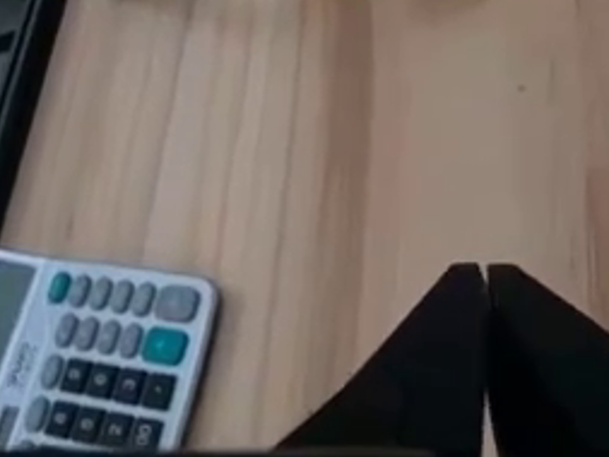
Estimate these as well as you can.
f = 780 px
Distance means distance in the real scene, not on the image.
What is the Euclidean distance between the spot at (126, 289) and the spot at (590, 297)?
approx. 24.1 cm
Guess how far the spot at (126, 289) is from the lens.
approx. 43.1 cm
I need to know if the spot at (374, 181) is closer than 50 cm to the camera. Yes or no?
yes
